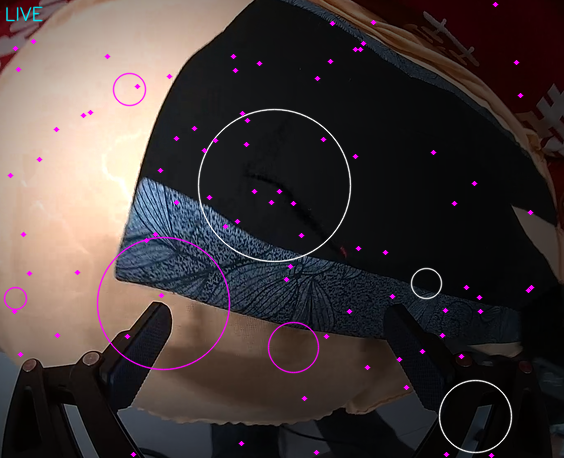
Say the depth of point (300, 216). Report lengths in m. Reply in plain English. I'd say 0.160 m.
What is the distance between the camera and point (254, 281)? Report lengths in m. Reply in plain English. Roughly 0.147 m.
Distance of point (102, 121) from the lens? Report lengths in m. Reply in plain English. That's 0.142 m.
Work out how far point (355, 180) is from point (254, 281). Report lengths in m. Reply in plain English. 0.103 m or so.
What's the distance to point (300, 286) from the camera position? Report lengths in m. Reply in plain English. Around 0.157 m.
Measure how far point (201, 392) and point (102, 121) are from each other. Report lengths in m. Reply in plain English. My estimate is 0.219 m.
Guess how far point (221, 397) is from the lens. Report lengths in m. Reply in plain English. Its depth is about 0.165 m.
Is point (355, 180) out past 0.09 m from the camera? yes
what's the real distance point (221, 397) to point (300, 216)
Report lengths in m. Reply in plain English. My estimate is 0.153 m.
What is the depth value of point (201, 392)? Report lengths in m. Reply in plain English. Estimated at 0.160 m.
